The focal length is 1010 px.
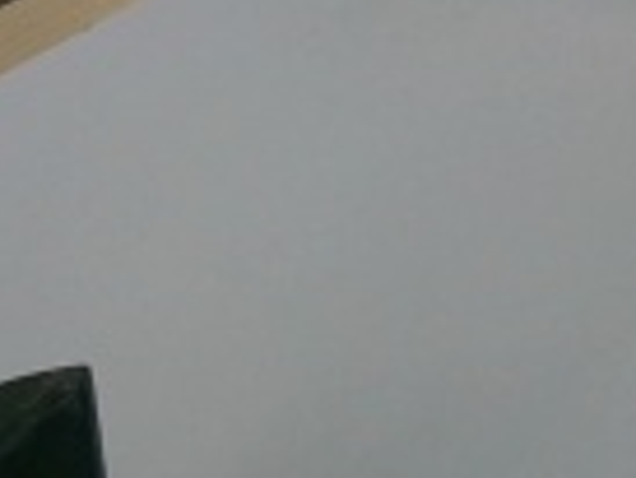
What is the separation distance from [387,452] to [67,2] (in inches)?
13.07

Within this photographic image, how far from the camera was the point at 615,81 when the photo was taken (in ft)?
1.08

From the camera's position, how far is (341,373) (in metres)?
0.25

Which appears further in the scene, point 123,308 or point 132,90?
point 132,90

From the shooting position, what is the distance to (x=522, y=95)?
33.3 centimetres

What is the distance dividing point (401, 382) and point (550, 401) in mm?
37

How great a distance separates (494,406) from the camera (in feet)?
0.77

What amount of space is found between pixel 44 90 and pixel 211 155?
0.283 feet

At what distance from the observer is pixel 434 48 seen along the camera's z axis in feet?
1.20

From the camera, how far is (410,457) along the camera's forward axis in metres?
0.23

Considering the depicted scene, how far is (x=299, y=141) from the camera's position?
336 millimetres

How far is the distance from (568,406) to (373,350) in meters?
0.05

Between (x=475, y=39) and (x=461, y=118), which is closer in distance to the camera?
(x=461, y=118)

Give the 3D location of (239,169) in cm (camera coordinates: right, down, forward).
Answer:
(-2.3, -2.1, 33.0)

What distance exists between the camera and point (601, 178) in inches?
11.50

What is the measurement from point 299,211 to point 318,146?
0.03 meters

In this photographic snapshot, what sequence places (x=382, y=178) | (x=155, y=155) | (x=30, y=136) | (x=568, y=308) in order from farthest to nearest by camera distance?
(x=30, y=136) → (x=155, y=155) → (x=382, y=178) → (x=568, y=308)

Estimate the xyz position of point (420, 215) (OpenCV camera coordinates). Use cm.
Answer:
(3.0, -0.7, 29.5)

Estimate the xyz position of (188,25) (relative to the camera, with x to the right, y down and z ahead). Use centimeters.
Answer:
(-4.7, -8.1, 41.2)

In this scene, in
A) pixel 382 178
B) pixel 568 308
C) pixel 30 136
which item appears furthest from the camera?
pixel 30 136

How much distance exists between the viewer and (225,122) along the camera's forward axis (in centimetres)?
35.4

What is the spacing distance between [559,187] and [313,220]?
0.07m

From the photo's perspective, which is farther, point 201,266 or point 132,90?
point 132,90
